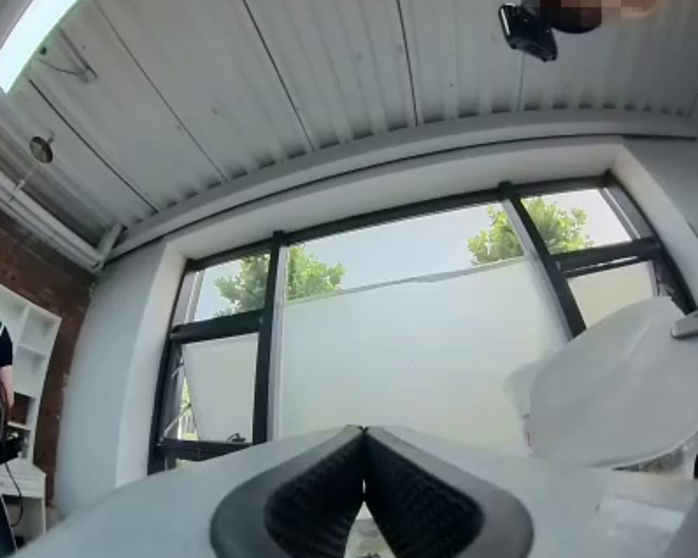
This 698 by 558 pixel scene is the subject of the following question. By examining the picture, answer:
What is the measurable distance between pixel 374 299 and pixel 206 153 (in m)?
1.579

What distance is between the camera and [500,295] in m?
1.384

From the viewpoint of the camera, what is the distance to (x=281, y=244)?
196.6cm

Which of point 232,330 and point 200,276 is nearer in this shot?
point 232,330

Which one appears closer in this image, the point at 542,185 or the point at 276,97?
the point at 276,97

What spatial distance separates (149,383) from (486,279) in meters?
2.356

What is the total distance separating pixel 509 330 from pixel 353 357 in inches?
34.61

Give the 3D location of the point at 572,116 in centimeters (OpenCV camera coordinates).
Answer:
(159.1, -121.5, 139.9)

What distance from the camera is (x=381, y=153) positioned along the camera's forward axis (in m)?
1.640

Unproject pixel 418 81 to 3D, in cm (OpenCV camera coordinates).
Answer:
(41.2, -123.5, 141.9)

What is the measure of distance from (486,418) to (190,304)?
7.611 feet

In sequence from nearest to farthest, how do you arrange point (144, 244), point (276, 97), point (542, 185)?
point (276, 97) → point (542, 185) → point (144, 244)

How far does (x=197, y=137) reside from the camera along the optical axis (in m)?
1.602

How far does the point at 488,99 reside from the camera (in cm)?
148.5

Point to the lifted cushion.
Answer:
(621, 392)

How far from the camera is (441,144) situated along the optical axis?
5.210 feet

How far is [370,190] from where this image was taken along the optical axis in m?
1.758

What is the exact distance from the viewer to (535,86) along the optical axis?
4.456 feet
